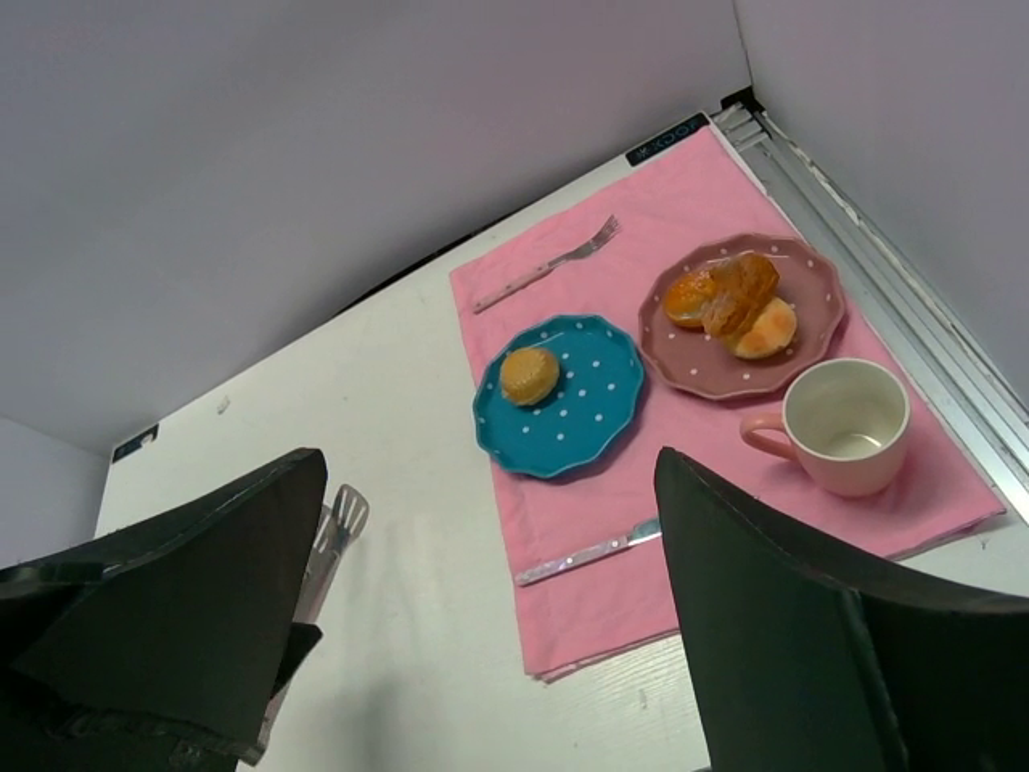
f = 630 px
If I pad the canvas so the pink cup ends up centred, which side needs no padding, left or right?
A) right
B) left

B) left

If air were blown at the pink cup from the photo's middle outward, which way would the pink cup be pushed, left or right?
A) right
B) left

A) right

